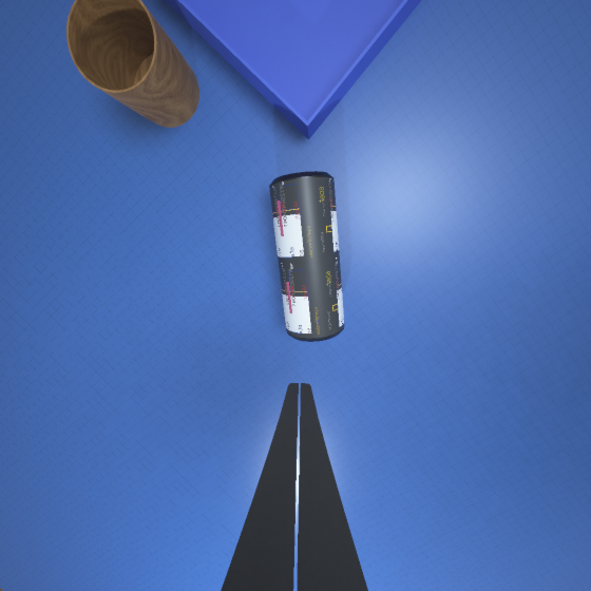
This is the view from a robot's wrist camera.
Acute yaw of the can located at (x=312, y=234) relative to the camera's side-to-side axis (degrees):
84°
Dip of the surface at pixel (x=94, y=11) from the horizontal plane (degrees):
90°
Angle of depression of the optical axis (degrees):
76°
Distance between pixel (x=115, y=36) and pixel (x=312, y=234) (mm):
205 mm
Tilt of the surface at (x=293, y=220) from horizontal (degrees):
17°
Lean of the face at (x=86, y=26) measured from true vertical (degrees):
0°
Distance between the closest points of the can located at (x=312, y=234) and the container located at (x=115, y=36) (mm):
94 mm
